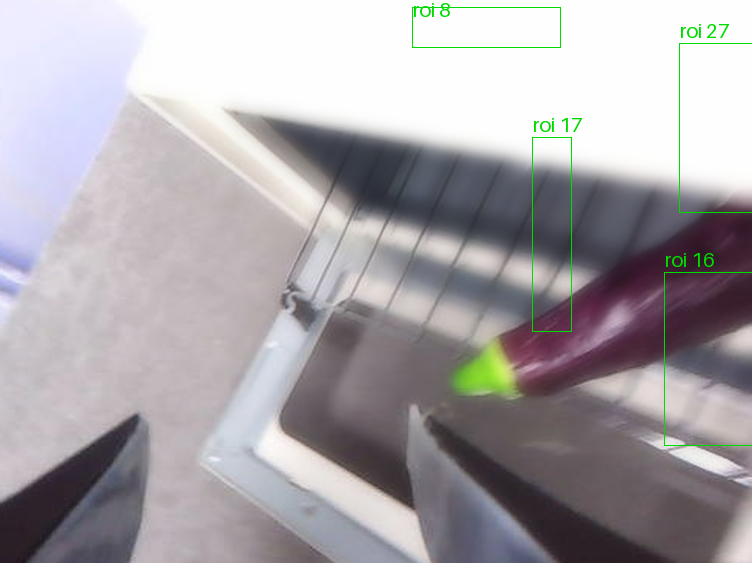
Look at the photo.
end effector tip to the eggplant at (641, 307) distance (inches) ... 6.4
